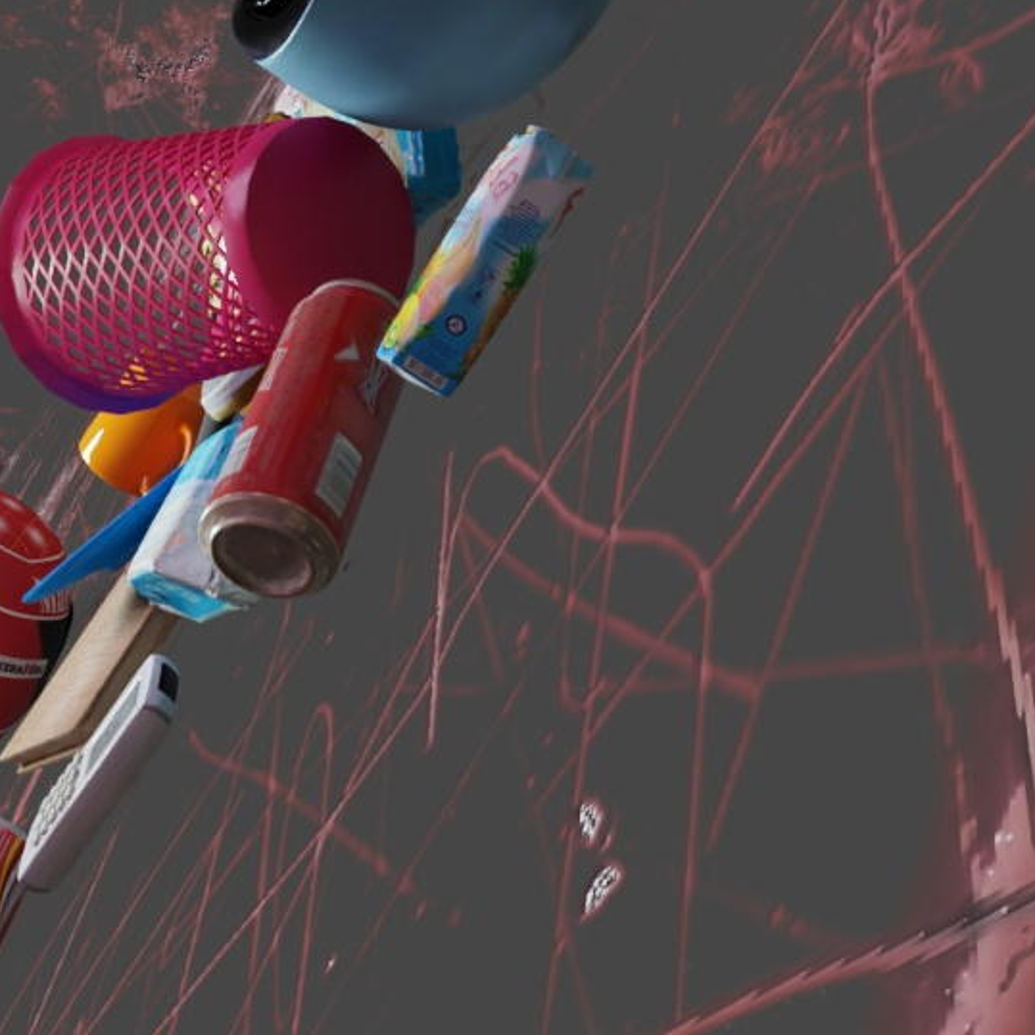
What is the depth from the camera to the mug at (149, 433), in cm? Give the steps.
Opposite edges: (80, 458), (204, 418)
Physical size across the view ≈ 10.4 cm
Size in the image = √((204 - 80)² + (458 - 418)²) = 130 px
Focal length ≈ 1760 px
Depth = focal length · physical size / size in the image = 1760 · 10.4 / 130 = 140.8 cm
